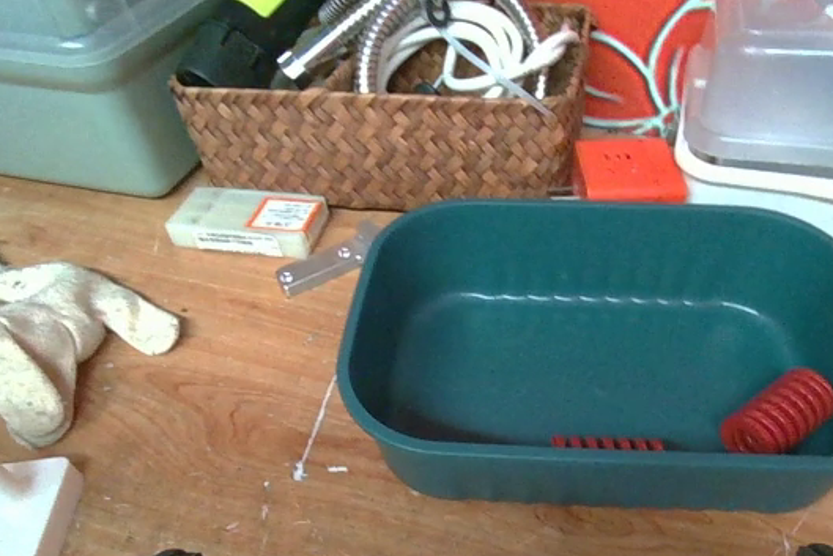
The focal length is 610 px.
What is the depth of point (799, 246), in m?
0.324
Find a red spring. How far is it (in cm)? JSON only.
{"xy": [797, 404], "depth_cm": 28.8}
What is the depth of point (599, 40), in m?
0.493
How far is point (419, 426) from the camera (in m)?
0.316
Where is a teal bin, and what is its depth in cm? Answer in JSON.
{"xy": [514, 325], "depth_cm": 35.9}
